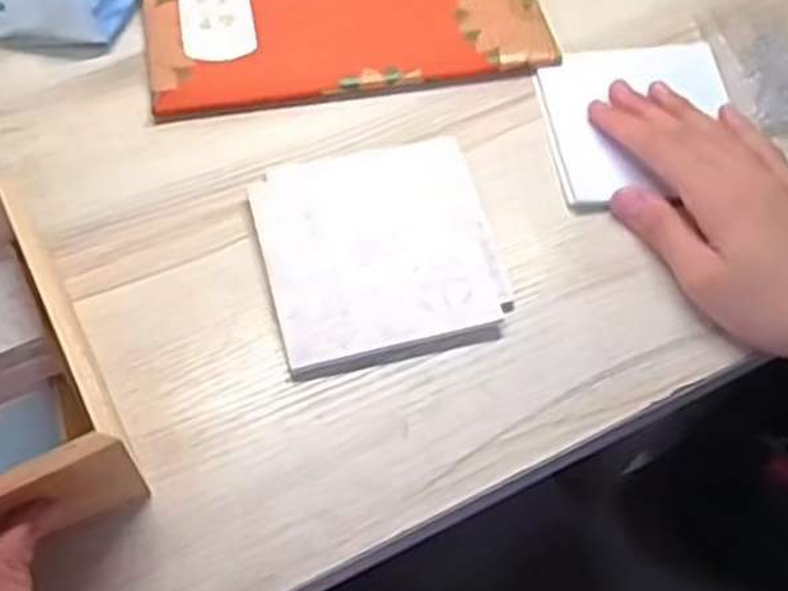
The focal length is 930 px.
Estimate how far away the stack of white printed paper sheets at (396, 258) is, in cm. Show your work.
Edges: (266, 280), (490, 228)
Actual size: about 10.9 cm
Apparent size = sqrt((490 - 266)^2 + (280 - 228)^2) = 230 px
Distance = focal length * actual size / apparent size = 930 * 10.9 / 230 = 44.1 cm
